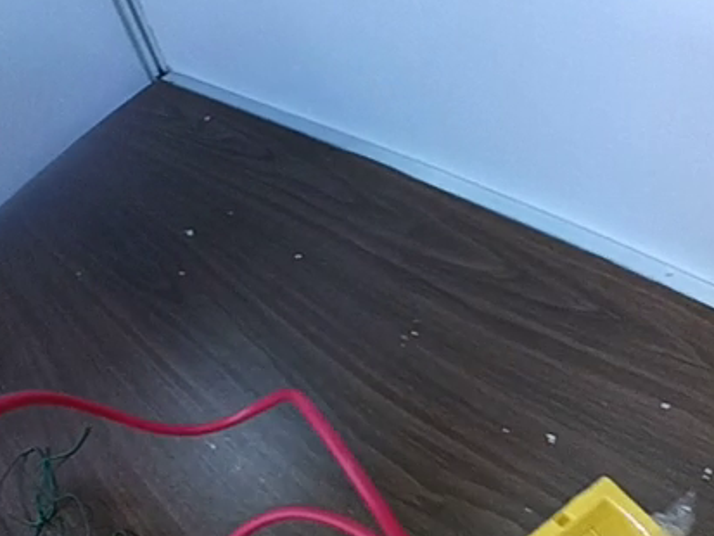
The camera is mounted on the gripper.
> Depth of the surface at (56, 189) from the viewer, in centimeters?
73.7 cm
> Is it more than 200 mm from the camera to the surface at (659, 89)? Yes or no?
Yes
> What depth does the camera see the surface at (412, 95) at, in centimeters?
53.8 cm
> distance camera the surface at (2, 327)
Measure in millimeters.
587 mm
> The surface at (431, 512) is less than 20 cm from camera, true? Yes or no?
No
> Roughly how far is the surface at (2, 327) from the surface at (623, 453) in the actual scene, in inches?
24.8 in
